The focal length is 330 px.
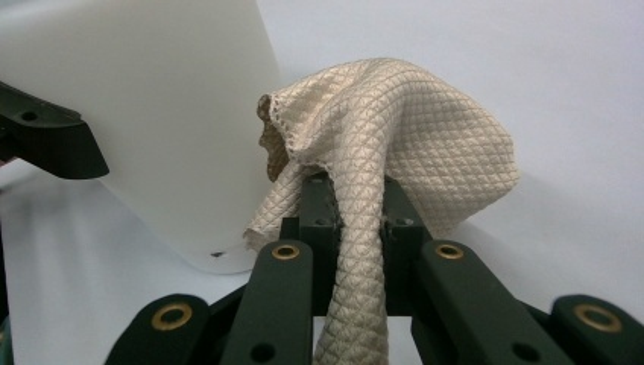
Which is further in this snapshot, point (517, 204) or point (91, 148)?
point (517, 204)

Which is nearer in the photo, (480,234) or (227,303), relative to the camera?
(227,303)

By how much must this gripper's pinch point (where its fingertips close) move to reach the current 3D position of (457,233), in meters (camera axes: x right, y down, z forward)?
(0.052, 0.016, 0.035)

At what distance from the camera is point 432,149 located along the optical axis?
0.099m

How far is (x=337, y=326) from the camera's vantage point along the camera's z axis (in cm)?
7.1

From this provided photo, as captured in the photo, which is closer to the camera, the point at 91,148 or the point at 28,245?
the point at 91,148

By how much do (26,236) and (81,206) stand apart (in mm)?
37

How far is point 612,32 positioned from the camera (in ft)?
0.678

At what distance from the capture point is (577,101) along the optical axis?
17.8 cm

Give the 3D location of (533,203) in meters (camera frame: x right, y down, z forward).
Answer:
(0.095, 0.009, 0.147)

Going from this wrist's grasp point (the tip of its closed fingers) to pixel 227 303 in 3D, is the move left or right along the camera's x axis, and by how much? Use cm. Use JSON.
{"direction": "left", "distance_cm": 2.7}

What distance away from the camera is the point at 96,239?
20.1cm

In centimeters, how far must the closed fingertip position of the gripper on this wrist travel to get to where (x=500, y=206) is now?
8.3

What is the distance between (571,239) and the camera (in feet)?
0.437

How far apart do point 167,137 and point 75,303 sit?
12.5 cm

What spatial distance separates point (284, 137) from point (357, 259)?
0.041 metres

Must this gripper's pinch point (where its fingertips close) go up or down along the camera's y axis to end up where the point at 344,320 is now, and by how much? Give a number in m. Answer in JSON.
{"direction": "down", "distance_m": 0.023}

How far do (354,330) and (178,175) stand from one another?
3.61 inches

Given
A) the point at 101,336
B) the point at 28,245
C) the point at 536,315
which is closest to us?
the point at 536,315

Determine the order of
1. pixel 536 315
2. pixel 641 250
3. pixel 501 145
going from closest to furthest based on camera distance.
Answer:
1. pixel 536 315
2. pixel 501 145
3. pixel 641 250

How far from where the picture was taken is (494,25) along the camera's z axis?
244mm

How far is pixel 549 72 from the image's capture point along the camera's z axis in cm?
19.8

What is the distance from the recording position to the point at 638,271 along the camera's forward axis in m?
0.121

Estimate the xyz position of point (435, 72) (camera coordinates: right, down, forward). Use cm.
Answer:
(7.8, -7.5, 22.5)

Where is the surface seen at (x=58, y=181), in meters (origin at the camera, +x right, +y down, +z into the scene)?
(-0.202, 0.000, 0.252)

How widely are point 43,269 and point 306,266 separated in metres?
0.212

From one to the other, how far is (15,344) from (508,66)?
1.046 feet
